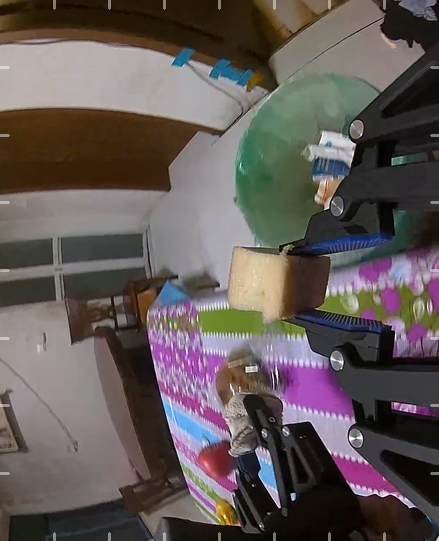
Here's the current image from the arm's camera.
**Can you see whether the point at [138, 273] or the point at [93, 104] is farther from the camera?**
the point at [138, 273]

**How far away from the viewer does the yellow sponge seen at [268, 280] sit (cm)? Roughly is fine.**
10 cm

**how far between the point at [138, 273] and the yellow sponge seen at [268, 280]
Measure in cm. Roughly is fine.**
268 cm

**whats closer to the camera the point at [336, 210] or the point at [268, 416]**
the point at [336, 210]

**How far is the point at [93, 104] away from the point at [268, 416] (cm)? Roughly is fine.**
145 cm

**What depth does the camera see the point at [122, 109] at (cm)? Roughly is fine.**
112 cm

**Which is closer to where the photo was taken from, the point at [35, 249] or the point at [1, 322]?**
the point at [1, 322]

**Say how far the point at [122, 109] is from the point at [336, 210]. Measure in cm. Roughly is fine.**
145 cm

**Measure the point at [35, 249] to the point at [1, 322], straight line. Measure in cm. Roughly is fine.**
79 cm

